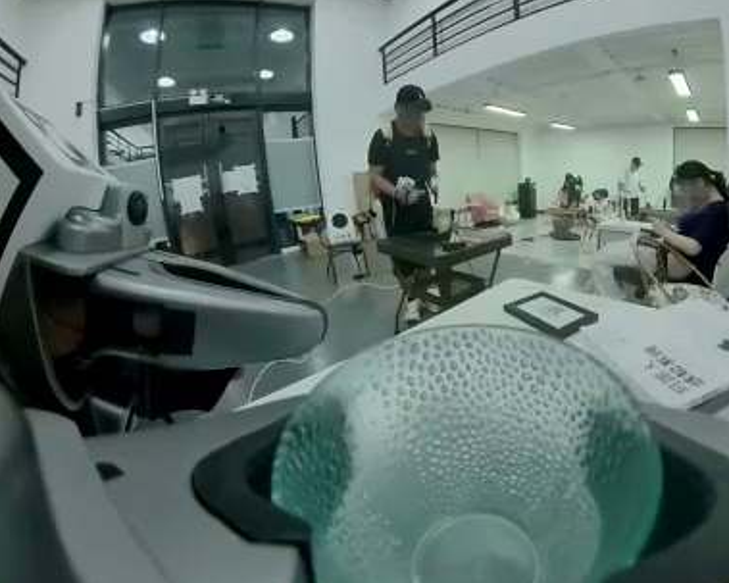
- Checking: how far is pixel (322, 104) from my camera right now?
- That's 4.64 m.
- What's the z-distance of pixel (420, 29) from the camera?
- 3.60 m, roughly.
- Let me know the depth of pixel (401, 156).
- It's roughly 1.51 m from the lens.
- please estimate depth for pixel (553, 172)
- 4.95 m from the camera.
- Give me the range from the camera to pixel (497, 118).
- Depth: 5.07 m.
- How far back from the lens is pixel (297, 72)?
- Close to 4.55 m.
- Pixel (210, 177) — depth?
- Pixel (210, 177) sits about 4.59 m away.
